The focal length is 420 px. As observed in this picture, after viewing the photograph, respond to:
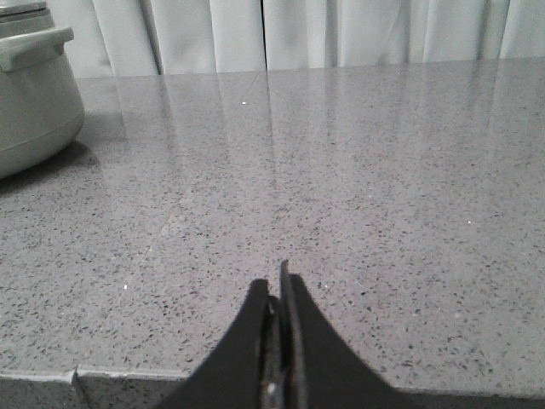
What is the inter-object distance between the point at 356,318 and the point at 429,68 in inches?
22.58

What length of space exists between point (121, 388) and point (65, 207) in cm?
19.0

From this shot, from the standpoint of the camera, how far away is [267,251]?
0.266 m

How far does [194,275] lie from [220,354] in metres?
0.177

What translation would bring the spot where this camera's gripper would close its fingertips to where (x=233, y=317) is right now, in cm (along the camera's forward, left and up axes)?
(10.1, 2.2, -3.2)

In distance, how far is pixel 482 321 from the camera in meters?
0.204

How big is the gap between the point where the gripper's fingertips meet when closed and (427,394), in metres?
0.098

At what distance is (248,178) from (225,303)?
6.10 inches

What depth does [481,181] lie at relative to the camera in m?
0.328

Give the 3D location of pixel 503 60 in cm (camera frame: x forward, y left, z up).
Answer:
(68.9, -38.1, 21.9)

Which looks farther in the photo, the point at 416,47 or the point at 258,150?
the point at 416,47

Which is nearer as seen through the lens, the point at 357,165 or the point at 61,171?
the point at 357,165

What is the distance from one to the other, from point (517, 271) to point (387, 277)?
2.80 inches

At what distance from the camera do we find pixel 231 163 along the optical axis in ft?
1.297

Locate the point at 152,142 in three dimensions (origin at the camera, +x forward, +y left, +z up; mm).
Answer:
(460, 128, 57)

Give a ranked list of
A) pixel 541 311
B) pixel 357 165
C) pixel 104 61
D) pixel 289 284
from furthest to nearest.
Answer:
pixel 104 61 > pixel 357 165 > pixel 541 311 > pixel 289 284

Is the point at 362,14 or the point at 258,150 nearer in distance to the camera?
the point at 258,150

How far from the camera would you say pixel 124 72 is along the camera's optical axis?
773mm

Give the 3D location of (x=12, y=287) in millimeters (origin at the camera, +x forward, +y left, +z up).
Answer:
(252, 154, -55)

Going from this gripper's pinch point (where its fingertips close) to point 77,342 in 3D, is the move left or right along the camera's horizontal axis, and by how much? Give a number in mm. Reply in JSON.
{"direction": "left", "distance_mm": 98}

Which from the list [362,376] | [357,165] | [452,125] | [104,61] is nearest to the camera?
[362,376]

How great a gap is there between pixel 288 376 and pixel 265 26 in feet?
2.288

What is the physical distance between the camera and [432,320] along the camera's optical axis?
0.677 ft

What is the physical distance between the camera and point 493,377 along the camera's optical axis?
0.580 feet

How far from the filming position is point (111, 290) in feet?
0.800

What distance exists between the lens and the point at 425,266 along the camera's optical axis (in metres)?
0.243

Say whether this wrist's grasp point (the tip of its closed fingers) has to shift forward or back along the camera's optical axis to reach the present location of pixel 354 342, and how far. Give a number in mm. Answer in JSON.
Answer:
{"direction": "forward", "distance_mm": 81}
